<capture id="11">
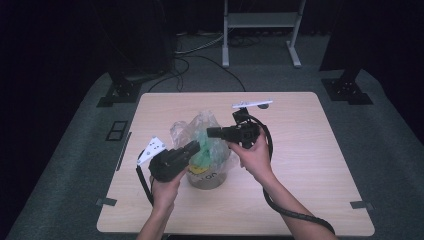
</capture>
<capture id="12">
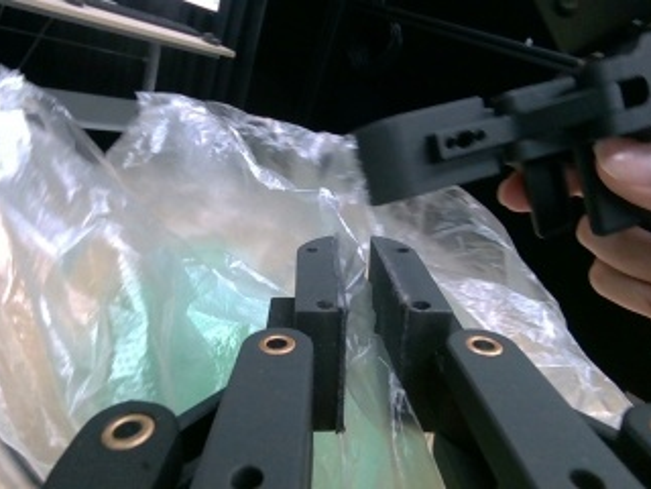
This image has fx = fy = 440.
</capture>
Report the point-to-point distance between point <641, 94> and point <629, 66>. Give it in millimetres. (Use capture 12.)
~10 millimetres

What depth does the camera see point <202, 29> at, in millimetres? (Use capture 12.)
~2059 millimetres

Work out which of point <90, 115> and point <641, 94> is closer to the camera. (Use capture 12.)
point <641, 94>

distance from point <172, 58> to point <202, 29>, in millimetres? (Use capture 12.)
~277 millimetres

